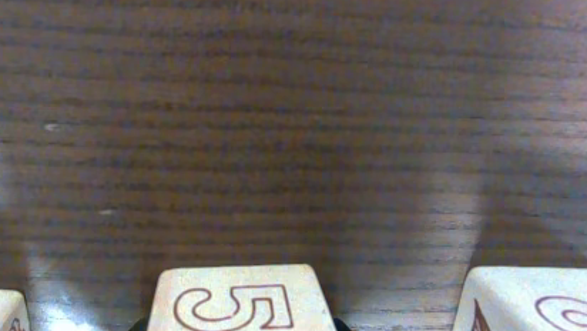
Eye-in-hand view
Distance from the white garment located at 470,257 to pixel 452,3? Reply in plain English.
I don't see the white garment anywhere in the frame.

Does the photo show a brown wooden table?
Yep.

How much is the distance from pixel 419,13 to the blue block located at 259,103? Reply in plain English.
I don't see a blue block.

